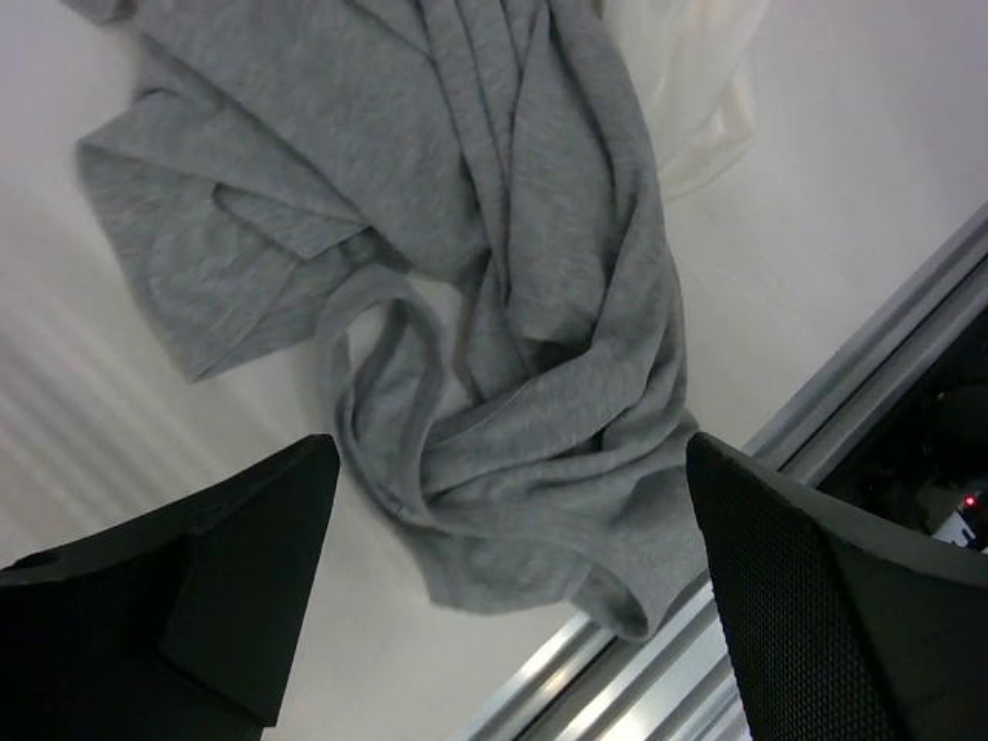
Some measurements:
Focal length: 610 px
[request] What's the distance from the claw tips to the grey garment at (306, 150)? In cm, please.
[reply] About 16.8 centimetres.
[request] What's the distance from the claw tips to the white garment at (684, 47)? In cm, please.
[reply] About 21.9 centimetres.
